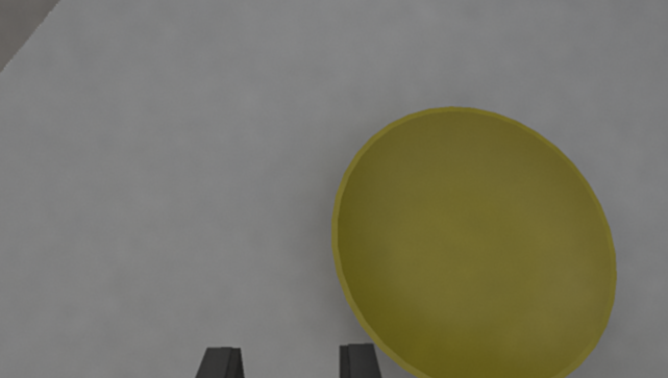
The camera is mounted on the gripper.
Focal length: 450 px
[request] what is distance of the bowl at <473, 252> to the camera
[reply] Roughly 0.244 meters.
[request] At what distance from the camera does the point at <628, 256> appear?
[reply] Maybe 0.260 meters.
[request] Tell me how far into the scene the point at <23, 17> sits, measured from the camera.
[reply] 0.548 meters.
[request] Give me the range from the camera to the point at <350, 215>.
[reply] 0.226 meters.
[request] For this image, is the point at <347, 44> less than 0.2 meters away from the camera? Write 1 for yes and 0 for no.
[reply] 0
